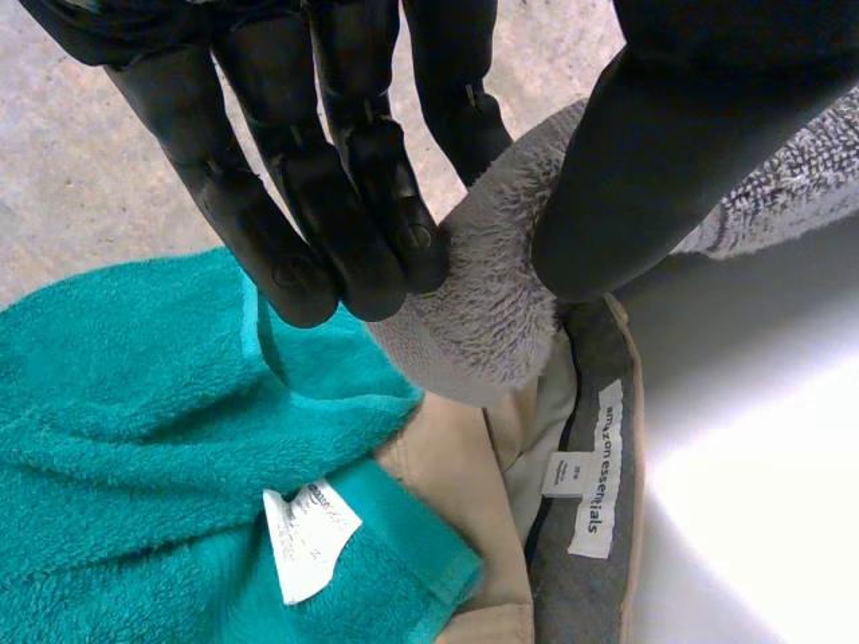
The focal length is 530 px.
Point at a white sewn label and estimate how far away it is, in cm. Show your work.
Position in the image: (312, 526)
Edge pixels: (307, 486), (326, 583)
Span in pixels = √((326 − 307)² + (583 − 486)²) = 99 px
Real span ≈ 4.0 cm
Distance = focal length × real span / span in pixels = 530 × 4.0 / 99 = 21.4 cm
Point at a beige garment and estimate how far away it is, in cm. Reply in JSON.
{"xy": [439, 456], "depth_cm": 21.0}
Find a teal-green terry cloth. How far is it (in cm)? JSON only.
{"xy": [163, 401], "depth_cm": 22.5}
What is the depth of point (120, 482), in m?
0.21
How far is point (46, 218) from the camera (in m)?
0.52
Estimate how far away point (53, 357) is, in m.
0.25
